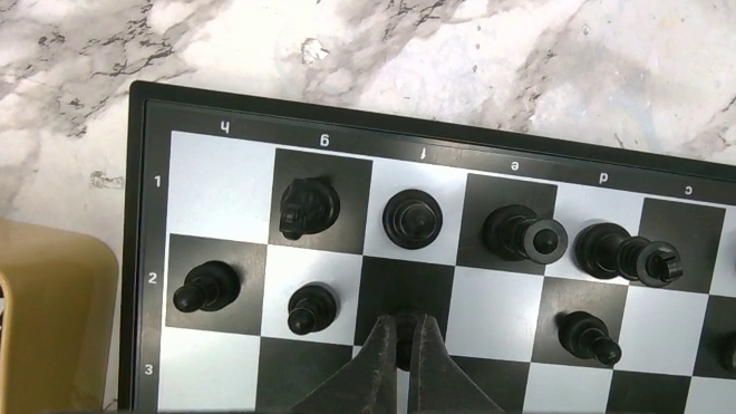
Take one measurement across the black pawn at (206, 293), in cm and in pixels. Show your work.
Real size: about 1.5 cm
Opposite edges: (204, 264), (208, 310)
Size in pixels = sqrt((208 - 204)^2 + (310 - 264)^2) = 46 px
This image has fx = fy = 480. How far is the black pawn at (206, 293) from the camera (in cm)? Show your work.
Distance from the camera = focal length * real size / size in pixels = 480 * 1.5 / 46 = 15.7 cm
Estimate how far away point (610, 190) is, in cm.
16.7
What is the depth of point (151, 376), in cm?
16.3
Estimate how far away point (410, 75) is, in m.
0.17
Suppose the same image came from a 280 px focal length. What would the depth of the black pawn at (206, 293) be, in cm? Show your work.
Distance from the camera = focal length * real size / size in pixels = 280 * 1.5 / 46 = 9.1 cm
